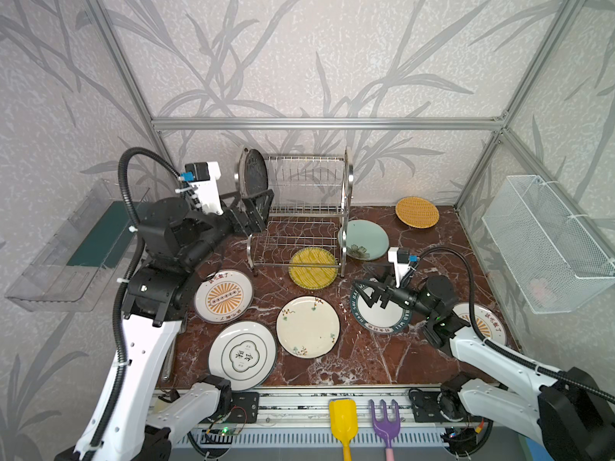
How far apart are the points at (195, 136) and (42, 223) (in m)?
0.55
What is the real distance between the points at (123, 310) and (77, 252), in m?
0.42
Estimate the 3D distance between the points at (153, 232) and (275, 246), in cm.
74.9
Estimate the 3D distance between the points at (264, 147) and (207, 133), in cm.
20.6
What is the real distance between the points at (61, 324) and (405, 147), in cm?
115.5
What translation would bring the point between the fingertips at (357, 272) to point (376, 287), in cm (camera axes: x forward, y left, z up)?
-8.7, -3.0, -2.3
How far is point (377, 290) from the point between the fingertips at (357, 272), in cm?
9.8
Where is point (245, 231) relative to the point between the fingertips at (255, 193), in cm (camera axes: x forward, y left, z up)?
-7.8, 0.1, -7.9
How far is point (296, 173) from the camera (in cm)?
115.4
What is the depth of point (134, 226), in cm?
38.1
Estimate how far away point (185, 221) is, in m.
0.40
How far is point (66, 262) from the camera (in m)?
0.66
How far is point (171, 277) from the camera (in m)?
0.41
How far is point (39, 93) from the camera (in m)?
0.59
